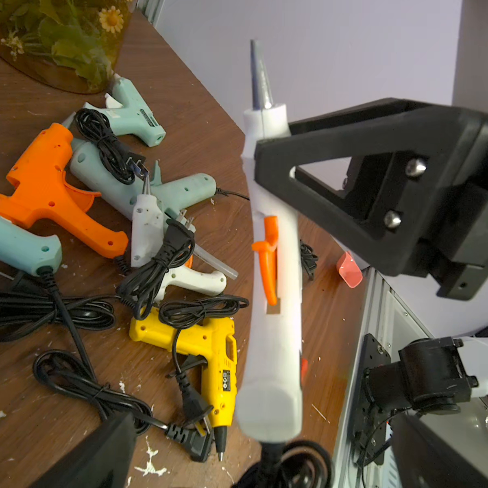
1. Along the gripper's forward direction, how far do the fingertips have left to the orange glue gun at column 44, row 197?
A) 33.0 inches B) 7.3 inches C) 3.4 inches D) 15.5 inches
B
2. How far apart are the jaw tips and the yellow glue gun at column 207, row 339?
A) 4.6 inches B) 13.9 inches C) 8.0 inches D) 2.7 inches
C
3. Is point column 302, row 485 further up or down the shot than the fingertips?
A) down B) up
A
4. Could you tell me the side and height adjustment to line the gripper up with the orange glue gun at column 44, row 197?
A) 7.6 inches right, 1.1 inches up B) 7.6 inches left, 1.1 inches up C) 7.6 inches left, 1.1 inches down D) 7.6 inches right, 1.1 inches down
B
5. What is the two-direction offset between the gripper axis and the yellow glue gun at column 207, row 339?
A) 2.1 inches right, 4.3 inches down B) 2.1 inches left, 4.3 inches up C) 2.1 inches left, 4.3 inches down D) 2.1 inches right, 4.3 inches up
C
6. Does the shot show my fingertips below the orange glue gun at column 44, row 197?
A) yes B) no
A
